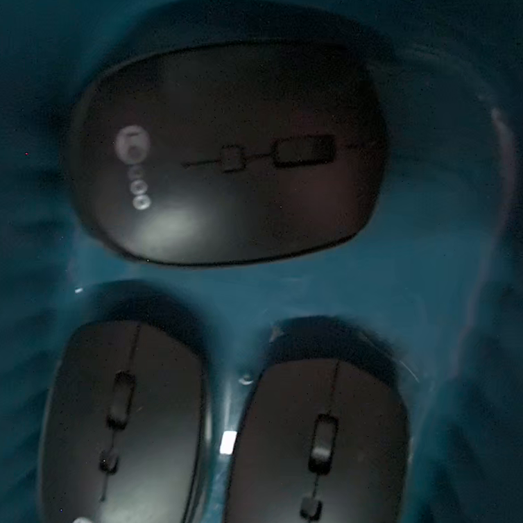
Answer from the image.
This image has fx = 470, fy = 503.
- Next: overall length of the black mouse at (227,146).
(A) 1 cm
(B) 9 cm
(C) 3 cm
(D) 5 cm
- (B)
